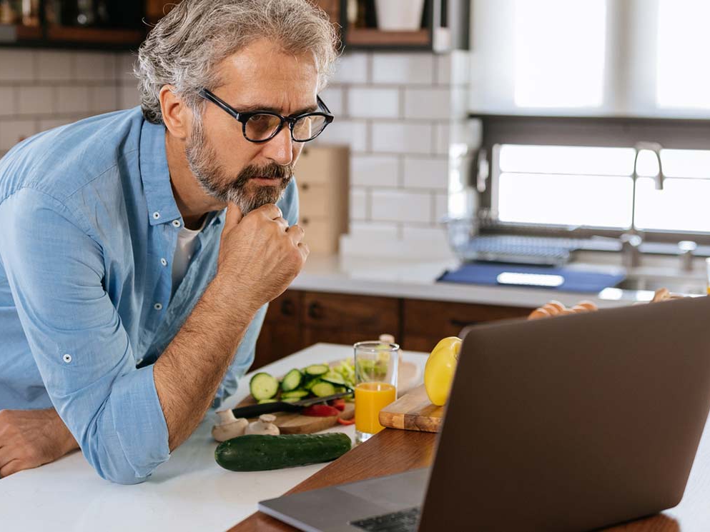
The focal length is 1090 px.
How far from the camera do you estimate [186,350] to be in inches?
59.4

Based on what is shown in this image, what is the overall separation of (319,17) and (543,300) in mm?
1621

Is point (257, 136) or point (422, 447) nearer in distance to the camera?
point (422, 447)

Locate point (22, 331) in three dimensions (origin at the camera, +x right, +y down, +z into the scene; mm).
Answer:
(-541, 107, 1784)

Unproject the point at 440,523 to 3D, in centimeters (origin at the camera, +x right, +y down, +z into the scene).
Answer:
(7, 21, 88)

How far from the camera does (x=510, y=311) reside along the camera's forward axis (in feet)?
10.5

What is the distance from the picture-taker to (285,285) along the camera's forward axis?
1.63 m

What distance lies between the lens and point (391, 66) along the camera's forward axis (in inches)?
149

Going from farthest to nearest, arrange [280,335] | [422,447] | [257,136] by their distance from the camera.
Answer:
[280,335] > [257,136] > [422,447]

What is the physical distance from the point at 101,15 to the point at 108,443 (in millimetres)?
2734

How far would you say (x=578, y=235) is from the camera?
12.3ft

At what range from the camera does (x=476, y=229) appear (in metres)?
3.88

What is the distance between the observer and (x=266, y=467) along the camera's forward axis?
1.48 meters

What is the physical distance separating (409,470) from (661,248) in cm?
270

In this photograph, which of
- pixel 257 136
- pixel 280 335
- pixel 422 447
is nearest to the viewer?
pixel 422 447

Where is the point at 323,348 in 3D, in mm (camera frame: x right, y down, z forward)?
(-65, 172, 2261)

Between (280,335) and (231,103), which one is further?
(280,335)

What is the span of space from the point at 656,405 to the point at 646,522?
0.44 ft

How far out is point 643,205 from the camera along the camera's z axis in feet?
12.5

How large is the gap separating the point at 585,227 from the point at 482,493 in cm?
306

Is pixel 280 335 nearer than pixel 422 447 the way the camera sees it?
No

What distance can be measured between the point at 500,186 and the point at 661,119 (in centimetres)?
62

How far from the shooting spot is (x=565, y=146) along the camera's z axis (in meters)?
3.90
